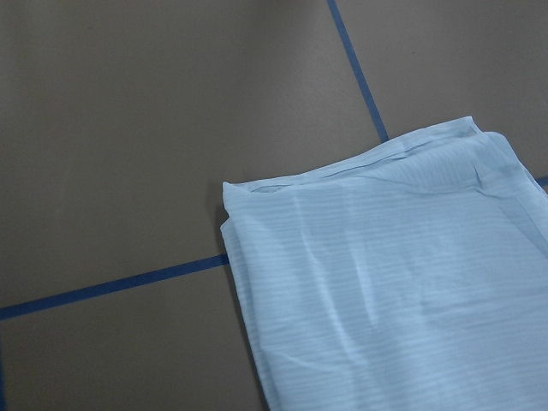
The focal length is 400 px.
The depth at the spot at pixel <411, 333> is 36.2 cm.
The depth at the spot at pixel <511, 201> is 41.1 cm.
The depth at the spot at pixel <325, 204> is 39.7 cm.
The depth at the spot at pixel <77, 175> is 39.0 cm.
The depth at the spot at pixel <277, 398> is 33.9 cm.
